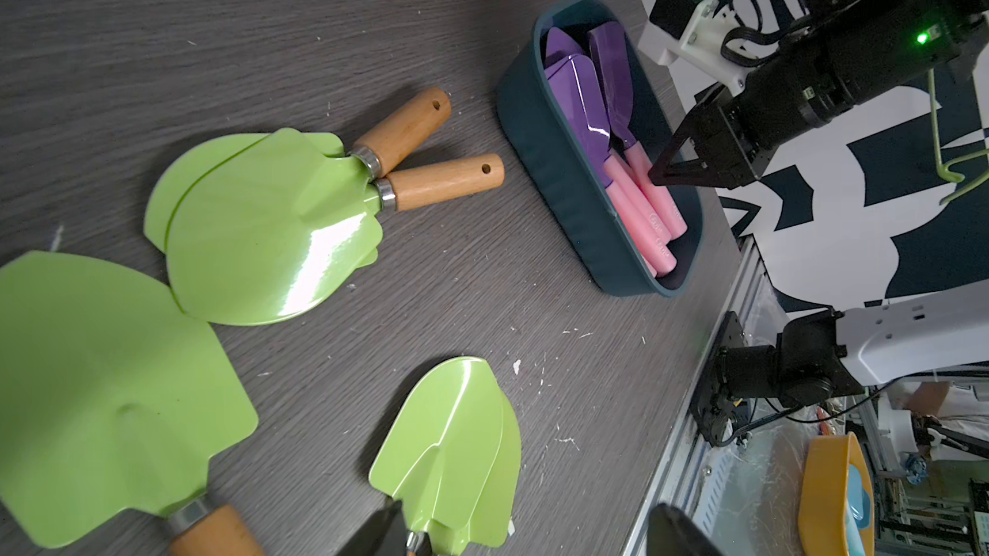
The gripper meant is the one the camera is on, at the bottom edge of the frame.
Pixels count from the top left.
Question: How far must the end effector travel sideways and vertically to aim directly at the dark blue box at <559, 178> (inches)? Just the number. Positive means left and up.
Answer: (-1.3, 1.5)

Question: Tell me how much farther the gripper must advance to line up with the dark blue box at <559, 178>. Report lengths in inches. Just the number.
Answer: 10.2

